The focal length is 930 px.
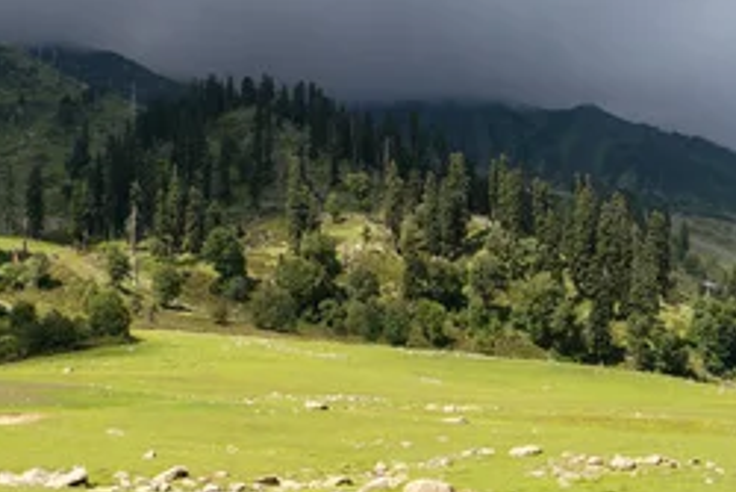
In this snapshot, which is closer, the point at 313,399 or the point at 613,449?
the point at 613,449

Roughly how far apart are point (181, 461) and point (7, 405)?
2549cm

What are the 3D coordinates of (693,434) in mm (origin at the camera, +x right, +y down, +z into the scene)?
(18460, 11129, 56127)

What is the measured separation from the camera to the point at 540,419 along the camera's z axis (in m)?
63.6

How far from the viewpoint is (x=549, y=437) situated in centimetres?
5233

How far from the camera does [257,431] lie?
2119 inches

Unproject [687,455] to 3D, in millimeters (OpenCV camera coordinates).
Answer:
(14904, 10126, 46047)

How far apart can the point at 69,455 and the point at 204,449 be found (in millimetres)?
7001

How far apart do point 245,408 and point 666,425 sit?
27.5m

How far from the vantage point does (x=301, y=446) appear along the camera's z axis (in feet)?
160

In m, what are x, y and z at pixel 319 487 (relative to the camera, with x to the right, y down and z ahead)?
(-2.16, 10.39, 39.02)

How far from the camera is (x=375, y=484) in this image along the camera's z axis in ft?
129

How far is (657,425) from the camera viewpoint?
60632 millimetres

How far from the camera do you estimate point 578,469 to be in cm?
4182

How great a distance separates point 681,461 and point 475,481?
1033cm

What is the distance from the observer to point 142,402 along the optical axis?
216ft

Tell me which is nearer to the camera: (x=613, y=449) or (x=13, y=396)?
(x=613, y=449)

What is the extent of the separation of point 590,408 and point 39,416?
43.0m

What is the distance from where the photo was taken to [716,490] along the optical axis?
38416 millimetres

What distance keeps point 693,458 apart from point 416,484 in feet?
50.0
